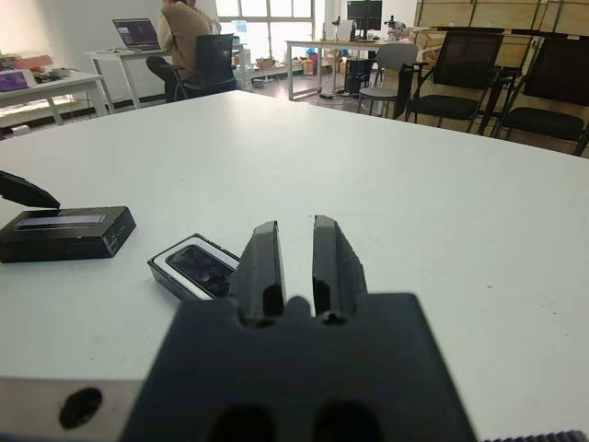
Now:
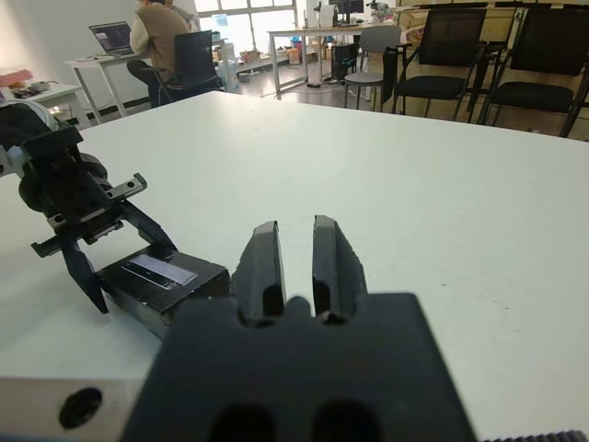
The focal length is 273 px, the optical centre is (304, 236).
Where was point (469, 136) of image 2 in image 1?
[497, 151]
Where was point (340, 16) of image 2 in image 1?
[357, 31]
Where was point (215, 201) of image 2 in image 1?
[248, 191]
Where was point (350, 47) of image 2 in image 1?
[364, 62]
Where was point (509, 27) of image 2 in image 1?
[524, 54]
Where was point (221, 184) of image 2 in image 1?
[252, 176]
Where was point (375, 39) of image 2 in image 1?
[392, 56]
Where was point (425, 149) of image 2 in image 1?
[455, 159]
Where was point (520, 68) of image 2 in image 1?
[533, 95]
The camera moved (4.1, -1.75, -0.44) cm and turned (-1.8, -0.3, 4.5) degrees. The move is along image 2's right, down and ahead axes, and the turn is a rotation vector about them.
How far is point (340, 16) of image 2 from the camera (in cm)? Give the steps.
In image 1: (357, 31)
Lens distortion: small
Corrected for the turn = (357, 31) rotated by (1.8, 0.3, -4.5) degrees = (343, 13)
Shift in x = 343 - 340 = 3 px, too small to triangulate
Estimated depth: about 342.7 cm
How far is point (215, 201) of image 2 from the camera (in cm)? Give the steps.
In image 1: (248, 191)
Lens distortion: small
Corrected for the turn = (248, 191) rotated by (1.8, 0.3, -4.5) degrees = (245, 187)
Shift in x = 245 - 215 = 30 px
Pixels from centre = 245 - 304 = -59 px
Depth = (focal length * move right - pixels from centre * move ahead) / shift = (273 * 4.1 - (-59) * (-0.44)) / 30 = (1119.3 - 25.96) / 30 = 1093.34 / 30 = 36.4 cm
